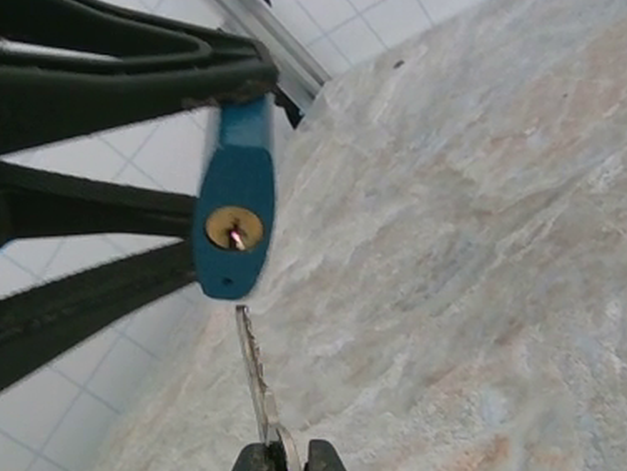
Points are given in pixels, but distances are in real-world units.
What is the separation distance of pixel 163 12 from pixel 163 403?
44.6 cm

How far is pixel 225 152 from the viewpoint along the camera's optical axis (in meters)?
0.111

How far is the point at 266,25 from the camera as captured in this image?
791mm

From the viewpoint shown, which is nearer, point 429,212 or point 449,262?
point 449,262

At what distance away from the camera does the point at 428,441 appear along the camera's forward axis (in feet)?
1.024

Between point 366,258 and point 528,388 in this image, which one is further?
point 366,258

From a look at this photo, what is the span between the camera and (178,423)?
1.626ft

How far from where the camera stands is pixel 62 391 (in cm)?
61.1

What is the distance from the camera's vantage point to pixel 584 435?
0.258 metres

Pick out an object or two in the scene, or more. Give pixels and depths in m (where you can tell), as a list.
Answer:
- key (258, 375)
- brass keyhole (233, 230): 0.121 m

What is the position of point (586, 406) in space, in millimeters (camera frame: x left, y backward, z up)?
(-109, -266, -69)

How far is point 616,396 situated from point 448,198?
0.657 ft

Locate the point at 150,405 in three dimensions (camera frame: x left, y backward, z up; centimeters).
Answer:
(14.1, -55.5, -14.7)

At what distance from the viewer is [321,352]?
1.392ft

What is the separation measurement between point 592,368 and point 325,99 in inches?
21.06

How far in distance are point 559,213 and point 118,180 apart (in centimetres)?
47.1

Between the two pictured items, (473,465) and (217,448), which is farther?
(217,448)

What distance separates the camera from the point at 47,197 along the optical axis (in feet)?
0.490
